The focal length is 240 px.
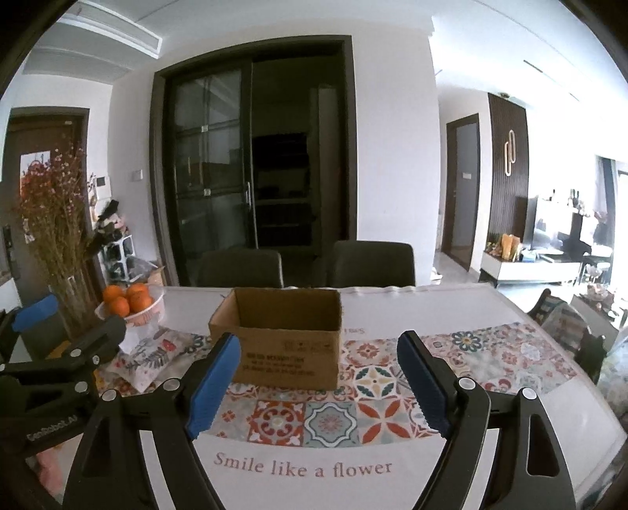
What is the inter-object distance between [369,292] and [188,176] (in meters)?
1.631

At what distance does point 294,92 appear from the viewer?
145.9cm

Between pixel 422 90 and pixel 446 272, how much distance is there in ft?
7.496

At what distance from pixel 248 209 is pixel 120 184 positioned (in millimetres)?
1254

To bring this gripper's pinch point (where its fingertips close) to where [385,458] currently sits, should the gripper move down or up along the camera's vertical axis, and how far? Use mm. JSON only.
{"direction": "down", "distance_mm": 256}

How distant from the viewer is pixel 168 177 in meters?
1.579

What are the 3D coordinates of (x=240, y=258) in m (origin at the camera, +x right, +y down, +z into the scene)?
(-0.302, -0.046, 0.913)

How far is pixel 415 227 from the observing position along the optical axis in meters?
1.600

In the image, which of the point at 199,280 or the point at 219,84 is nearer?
the point at 199,280

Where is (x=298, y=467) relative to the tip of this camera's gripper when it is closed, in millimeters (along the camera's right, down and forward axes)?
(-31, 262, 146)

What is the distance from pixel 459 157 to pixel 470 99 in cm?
103.8

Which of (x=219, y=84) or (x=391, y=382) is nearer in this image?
(x=391, y=382)

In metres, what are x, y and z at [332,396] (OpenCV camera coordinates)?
(0.028, 0.240, 0.414)

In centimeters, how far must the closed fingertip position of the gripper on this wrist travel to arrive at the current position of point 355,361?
42.2

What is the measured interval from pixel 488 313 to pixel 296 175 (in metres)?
1.555

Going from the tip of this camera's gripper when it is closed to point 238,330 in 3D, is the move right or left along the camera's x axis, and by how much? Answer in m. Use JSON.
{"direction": "left", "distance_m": 0.136}

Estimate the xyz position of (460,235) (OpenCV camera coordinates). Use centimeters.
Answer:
(218.8, -53.1, 322.6)

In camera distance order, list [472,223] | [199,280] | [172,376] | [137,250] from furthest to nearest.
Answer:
1. [472,223]
2. [137,250]
3. [199,280]
4. [172,376]

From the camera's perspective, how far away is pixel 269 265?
89.9cm

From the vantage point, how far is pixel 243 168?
5.173ft

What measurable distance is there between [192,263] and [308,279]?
101.0cm

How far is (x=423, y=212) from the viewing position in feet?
5.108

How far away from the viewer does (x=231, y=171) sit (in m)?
1.586

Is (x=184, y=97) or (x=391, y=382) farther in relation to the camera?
(x=184, y=97)

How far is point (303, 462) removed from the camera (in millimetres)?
284

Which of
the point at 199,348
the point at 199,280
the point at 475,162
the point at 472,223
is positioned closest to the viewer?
the point at 199,348

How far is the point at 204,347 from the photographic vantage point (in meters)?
0.545
